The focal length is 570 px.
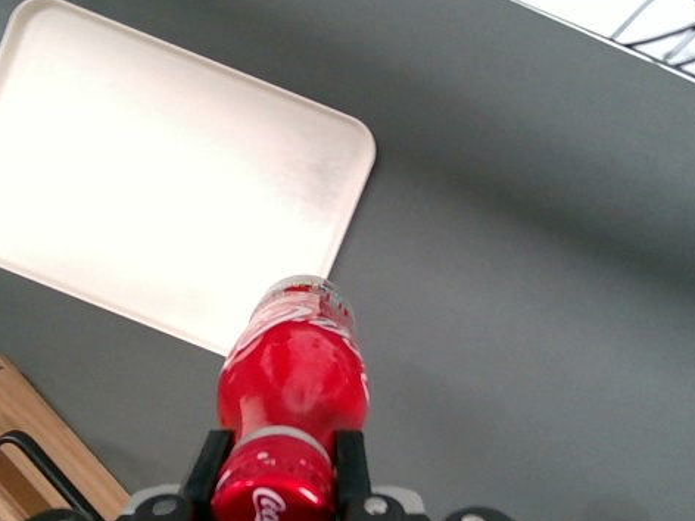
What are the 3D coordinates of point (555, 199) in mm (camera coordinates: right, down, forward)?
(212, -62, 594)

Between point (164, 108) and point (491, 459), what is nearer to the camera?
point (164, 108)

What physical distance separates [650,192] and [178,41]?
503 mm

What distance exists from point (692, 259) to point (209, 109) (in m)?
0.520

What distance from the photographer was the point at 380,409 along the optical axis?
1.925 feet

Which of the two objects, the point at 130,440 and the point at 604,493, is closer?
the point at 130,440

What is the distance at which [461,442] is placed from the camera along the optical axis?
595mm

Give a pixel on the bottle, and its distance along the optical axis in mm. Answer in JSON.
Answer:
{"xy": [292, 373], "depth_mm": 159}

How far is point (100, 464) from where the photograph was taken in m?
0.562

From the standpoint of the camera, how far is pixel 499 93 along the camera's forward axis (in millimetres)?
586

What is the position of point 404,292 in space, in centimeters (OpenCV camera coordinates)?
(5.7, 3.2, 58.5)

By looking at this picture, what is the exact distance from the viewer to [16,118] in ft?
1.793

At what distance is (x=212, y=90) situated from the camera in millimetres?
561

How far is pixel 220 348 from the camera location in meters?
0.570

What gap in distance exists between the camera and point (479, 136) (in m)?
0.586

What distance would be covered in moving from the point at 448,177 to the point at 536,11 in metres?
0.190

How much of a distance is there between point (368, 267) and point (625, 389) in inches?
11.74
